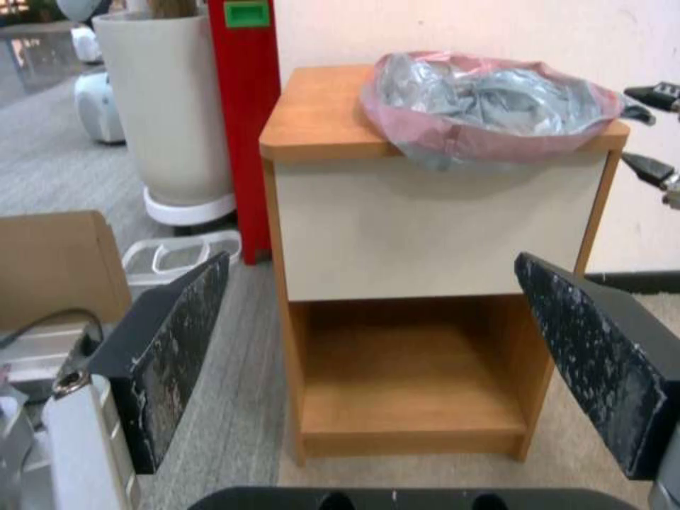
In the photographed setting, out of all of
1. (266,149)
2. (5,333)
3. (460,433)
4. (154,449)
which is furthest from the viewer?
(5,333)

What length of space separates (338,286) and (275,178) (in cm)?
12.9

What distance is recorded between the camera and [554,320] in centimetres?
10.0

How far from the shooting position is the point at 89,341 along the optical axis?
0.785m

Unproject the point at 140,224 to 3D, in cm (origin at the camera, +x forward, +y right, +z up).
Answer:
(119.1, -69.2, 8.9)

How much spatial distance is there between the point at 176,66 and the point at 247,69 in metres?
0.215

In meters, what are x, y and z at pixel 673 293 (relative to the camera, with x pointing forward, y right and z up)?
(0.868, 0.850, -0.067)

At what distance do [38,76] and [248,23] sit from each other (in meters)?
3.477

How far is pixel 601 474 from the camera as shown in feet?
1.891

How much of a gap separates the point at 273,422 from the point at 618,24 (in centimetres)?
84.8

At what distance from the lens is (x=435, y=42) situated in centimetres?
63.5

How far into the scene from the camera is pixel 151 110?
90.0cm

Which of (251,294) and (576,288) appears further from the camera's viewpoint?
(251,294)

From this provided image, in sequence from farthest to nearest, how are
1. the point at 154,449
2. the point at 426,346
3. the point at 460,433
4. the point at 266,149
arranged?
the point at 426,346, the point at 460,433, the point at 266,149, the point at 154,449

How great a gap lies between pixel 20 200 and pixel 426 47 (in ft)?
5.265

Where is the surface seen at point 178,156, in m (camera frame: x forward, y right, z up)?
(0.959, -0.450, 0.214)

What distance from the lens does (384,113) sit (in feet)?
1.122

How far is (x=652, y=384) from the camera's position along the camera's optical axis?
0.223ft

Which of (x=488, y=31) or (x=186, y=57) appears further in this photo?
(x=186, y=57)

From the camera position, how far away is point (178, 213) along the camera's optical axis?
104.3 centimetres

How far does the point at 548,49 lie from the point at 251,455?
2.574 ft

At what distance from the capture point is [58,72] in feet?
10.215

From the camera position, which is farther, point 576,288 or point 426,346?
point 426,346
